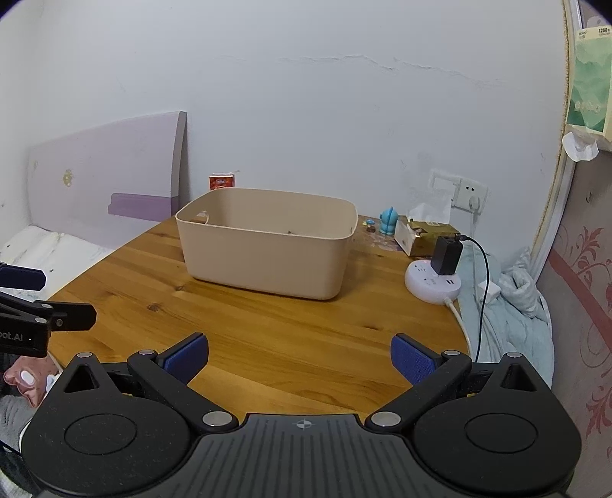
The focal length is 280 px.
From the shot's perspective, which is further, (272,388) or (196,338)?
(272,388)

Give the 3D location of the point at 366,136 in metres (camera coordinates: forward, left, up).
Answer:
(0.704, -0.172, 0.358)

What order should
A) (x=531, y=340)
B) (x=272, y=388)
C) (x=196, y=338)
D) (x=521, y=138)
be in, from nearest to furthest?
(x=196, y=338), (x=272, y=388), (x=531, y=340), (x=521, y=138)

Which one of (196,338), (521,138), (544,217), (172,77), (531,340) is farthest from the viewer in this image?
(172,77)

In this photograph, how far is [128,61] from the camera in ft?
2.438

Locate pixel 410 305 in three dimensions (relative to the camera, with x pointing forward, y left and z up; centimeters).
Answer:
(46.6, -18.5, -6.1)

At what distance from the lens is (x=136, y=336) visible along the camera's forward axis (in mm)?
357

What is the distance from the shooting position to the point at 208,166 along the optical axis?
0.882m

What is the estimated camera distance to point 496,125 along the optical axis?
1.864ft

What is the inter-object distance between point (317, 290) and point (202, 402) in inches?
14.76

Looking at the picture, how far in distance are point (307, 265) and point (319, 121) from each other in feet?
1.670

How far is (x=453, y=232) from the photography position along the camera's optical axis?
601 mm

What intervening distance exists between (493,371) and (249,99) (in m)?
0.880

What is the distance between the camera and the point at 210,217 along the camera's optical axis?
1.852 feet

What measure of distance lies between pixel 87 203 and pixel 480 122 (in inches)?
59.56

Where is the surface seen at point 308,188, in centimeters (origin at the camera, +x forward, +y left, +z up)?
(82.5, -1.7, 23.9)

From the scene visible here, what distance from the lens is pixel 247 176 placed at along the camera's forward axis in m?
0.863

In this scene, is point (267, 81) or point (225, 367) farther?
point (267, 81)

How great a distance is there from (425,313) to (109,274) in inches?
23.51

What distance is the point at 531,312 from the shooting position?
53.0 centimetres

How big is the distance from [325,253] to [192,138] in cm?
73.8

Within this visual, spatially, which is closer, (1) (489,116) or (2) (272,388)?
(2) (272,388)

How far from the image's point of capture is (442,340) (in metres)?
0.393
